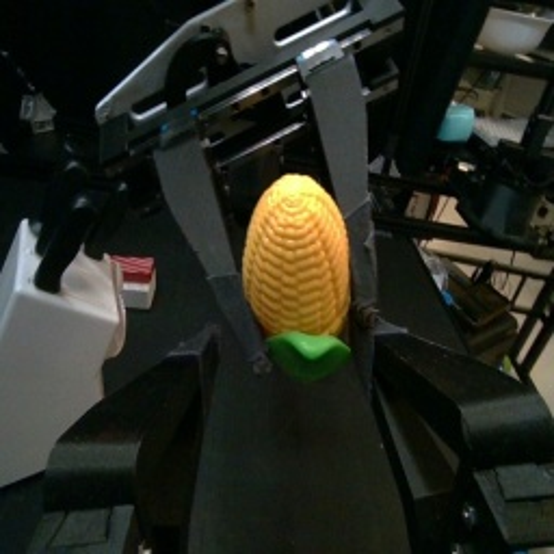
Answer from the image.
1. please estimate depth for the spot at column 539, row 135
~57.3 cm
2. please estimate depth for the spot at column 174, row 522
~9.9 cm
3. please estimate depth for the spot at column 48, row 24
~60.4 cm
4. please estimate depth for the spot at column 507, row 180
~60.4 cm
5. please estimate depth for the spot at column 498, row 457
~7.2 cm
